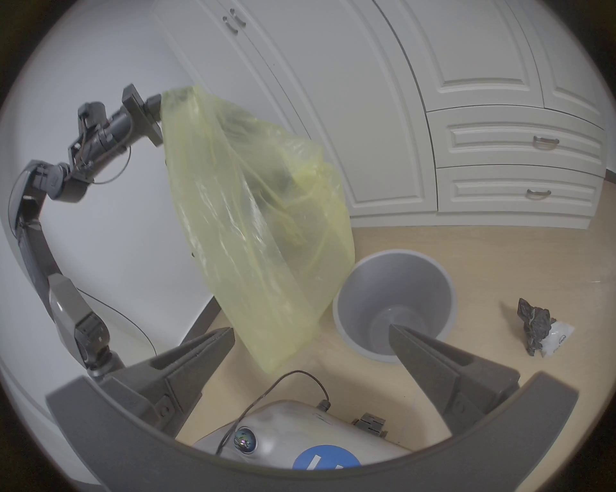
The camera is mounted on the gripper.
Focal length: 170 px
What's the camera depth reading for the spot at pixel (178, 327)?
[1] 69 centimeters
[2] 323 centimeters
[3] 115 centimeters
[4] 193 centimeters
1
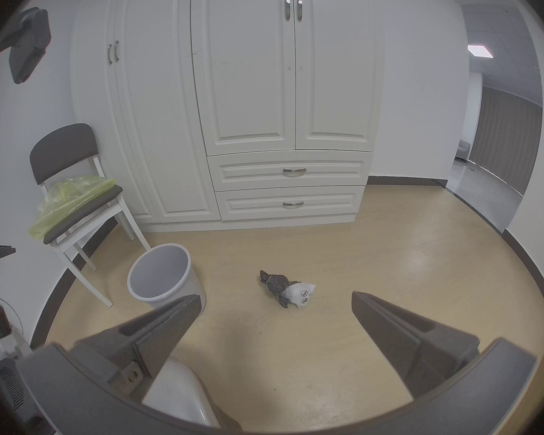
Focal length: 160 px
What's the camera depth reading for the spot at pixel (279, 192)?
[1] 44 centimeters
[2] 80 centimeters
2
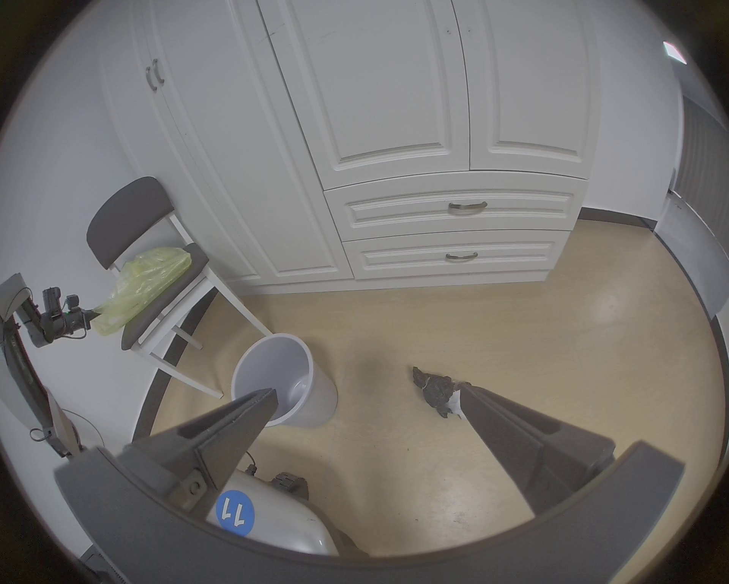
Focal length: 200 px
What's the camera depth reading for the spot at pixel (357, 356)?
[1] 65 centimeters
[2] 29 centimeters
1
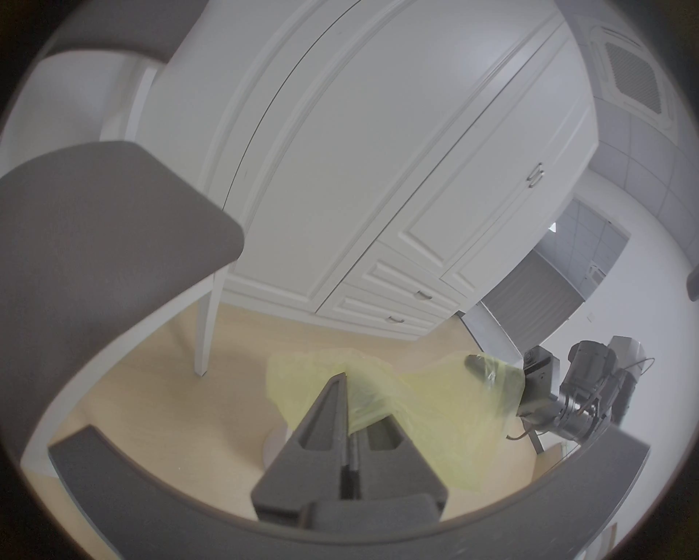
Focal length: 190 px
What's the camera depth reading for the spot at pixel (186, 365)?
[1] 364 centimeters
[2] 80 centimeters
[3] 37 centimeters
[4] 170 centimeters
3
